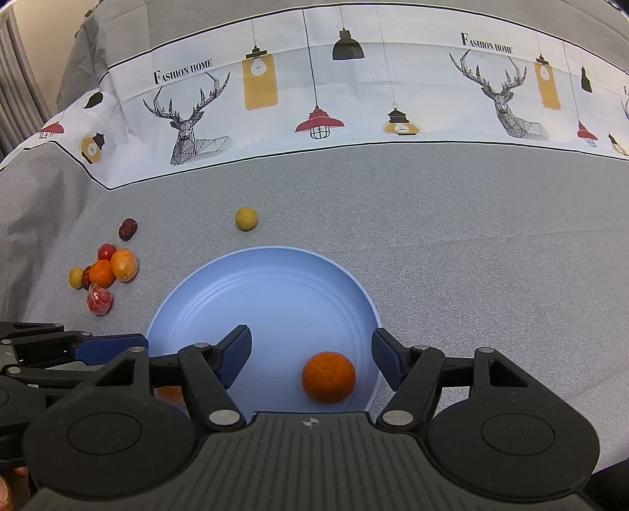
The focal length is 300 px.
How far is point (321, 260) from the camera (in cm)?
26.2
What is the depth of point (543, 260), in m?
0.25
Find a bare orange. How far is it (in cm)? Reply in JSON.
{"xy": [328, 376], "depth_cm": 19.1}
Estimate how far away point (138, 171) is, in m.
0.48
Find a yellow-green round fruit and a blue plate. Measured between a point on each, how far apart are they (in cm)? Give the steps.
Yellow-green round fruit: at (247, 218), depth ≈ 33.4 cm
Blue plate: at (275, 291), depth ≈ 27.0 cm
Offset in the image plane ≈ 8.8 cm
Depth offset = 33.4 − 27.0 = 6.4 cm
Distance = √(offset in the image plane² + depth offset²) = √(8.8² + 6.4²) = 10.9 cm
